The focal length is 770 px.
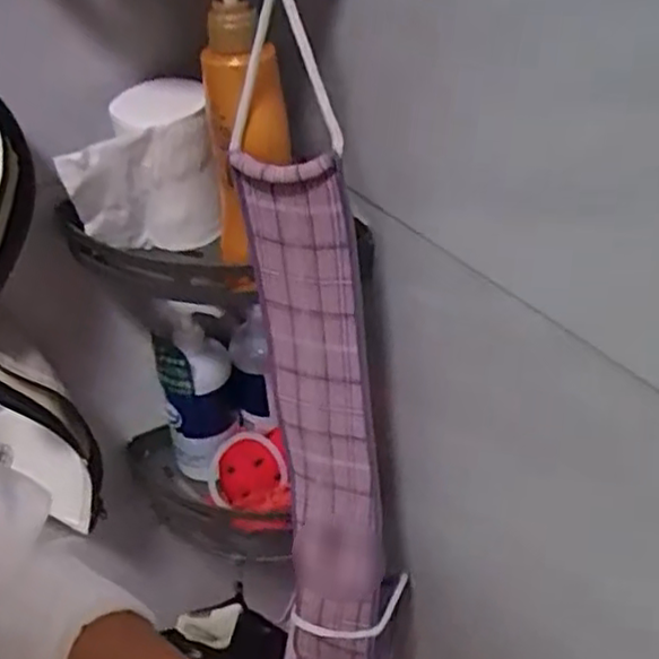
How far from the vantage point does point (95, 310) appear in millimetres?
774

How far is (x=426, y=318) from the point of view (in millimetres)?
591

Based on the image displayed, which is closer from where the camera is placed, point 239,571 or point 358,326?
point 358,326

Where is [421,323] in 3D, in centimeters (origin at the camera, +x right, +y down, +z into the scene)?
(7.1, -0.4, 59.9)

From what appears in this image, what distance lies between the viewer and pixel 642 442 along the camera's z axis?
1.432ft

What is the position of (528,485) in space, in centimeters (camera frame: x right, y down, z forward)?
(14.1, 11.0, 54.5)

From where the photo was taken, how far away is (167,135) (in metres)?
0.579

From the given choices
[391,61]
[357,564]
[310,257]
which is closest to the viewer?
[310,257]

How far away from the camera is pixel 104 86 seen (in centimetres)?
62.5

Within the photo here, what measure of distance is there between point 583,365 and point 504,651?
1.021 ft

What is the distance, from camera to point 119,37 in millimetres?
600

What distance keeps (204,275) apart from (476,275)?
20.5cm

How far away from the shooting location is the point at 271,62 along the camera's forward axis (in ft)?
1.684

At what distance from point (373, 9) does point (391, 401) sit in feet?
1.017

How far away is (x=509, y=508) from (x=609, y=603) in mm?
92

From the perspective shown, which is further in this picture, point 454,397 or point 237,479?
point 237,479

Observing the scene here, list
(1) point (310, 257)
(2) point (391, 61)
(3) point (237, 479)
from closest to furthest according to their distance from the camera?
(1) point (310, 257) → (2) point (391, 61) → (3) point (237, 479)

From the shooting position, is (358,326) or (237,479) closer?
(358,326)

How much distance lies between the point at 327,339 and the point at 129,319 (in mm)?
273

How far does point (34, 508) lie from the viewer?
37.6cm

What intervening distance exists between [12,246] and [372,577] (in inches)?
16.28

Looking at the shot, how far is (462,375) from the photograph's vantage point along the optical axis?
563 millimetres

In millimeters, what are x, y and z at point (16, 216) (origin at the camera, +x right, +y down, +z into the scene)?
(-238, -86, 585)
